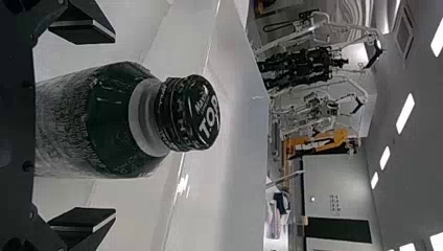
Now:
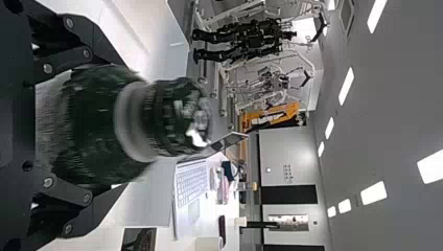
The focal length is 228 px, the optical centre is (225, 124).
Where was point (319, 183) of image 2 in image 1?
[373, 219]
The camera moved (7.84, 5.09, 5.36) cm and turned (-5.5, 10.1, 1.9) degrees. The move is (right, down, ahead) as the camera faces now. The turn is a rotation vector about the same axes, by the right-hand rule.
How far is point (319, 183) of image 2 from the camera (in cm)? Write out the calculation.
In image 1: (373, 219)
Lens distortion: small
Without the rotation = (373, 219) rotated by (5.5, -10.1, -1.9) degrees = (320, 183)
Parallax in x = 320 - 319 = 1 px, too small to triangulate
Estimated depth ≈ 734.8 cm
